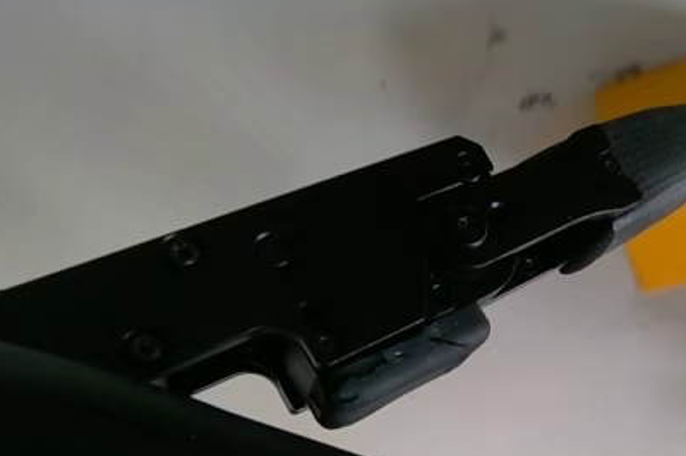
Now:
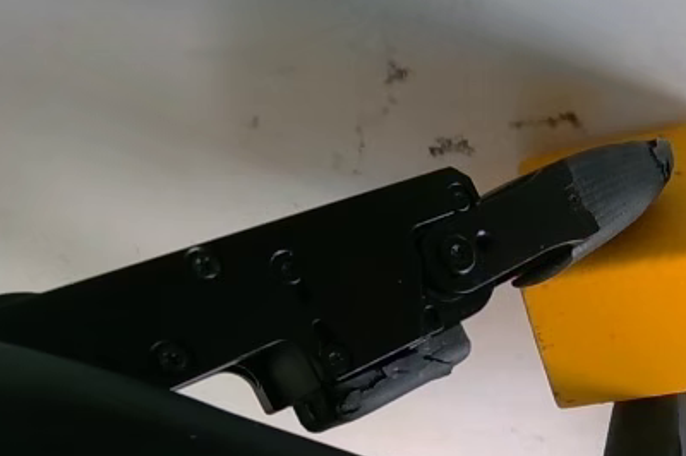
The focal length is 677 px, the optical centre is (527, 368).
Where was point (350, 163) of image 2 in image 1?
[457, 117]
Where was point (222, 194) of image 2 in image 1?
[353, 149]
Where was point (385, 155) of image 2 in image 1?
[485, 109]
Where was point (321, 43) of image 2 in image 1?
[441, 12]
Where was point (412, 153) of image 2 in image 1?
[507, 106]
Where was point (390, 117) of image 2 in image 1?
[491, 74]
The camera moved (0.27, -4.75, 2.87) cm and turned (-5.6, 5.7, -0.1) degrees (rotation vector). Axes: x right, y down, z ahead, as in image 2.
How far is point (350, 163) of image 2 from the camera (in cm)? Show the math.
Match in image 1: (457, 117)
Lens distortion: small
Corrected for the turn = (457, 117) rotated by (5.6, -5.7, 0.1) degrees = (384, 34)
Disparity in y = 34 - 163 = -129 px
Pixels from centre = 34 - 368 = -334 px
Depth = (focal length × move down - pixels from centre × move ahead) / disparity = (677 × (-4.75) - (-334) × 2.87) / (-129) = (-3215.75 - (-958.58)) / (-129) = -2257.17 / (-129) = 17.5 cm
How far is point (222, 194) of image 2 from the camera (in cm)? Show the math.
Match in image 1: (353, 149)
Lens distortion: small
Corrected for the turn = (353, 149) rotated by (5.6, -5.7, 0.1) degrees = (271, 64)
Disparity in y = 64 - 194 = -130 px
Pixels from centre = 64 - 368 = -304 px
Depth = (focal length × move down - pixels from centre × move ahead) / disparity = (677 × (-4.75) - (-304) × 2.87) / (-130) = (-3215.75 - (-872.48)) / (-130) = -2343.27 / (-130) = 18.0 cm
